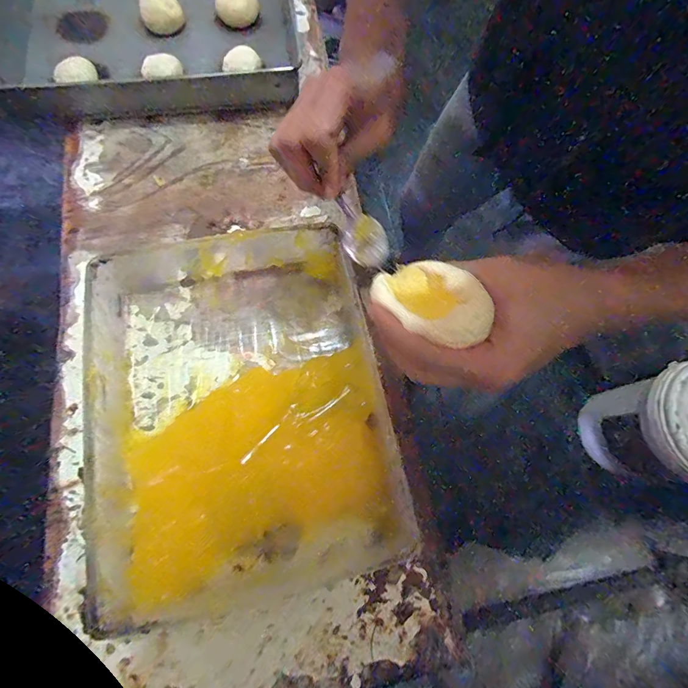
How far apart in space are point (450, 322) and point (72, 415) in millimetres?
419

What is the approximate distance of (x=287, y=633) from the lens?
354mm

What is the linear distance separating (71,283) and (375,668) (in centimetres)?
54.7

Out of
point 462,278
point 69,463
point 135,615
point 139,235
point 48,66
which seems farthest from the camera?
point 48,66

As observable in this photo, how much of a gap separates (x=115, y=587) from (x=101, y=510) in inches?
2.80

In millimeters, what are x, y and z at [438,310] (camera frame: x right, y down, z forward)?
(60, -21, 229)

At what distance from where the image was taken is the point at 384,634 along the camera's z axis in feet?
1.167

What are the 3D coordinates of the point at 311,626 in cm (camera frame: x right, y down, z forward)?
(-3.2, 27.5, 35.7)

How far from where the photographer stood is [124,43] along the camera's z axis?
604mm

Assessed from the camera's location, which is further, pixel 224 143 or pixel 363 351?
pixel 224 143

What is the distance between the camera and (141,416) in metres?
0.406

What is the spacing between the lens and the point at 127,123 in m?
0.532

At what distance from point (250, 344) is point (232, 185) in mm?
243

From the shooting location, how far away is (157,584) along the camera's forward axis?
0.355m

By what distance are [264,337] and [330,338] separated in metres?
0.081

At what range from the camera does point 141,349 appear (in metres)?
0.433

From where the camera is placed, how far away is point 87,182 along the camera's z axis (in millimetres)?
503

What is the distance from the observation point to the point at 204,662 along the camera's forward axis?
34.2 centimetres

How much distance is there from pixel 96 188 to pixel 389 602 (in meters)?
0.624

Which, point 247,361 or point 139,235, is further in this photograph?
point 139,235

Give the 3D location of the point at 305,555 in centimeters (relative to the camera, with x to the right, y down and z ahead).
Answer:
(-3.9, 21.7, 37.5)

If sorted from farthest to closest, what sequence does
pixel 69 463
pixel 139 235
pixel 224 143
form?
1. pixel 224 143
2. pixel 139 235
3. pixel 69 463

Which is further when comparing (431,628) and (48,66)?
(48,66)
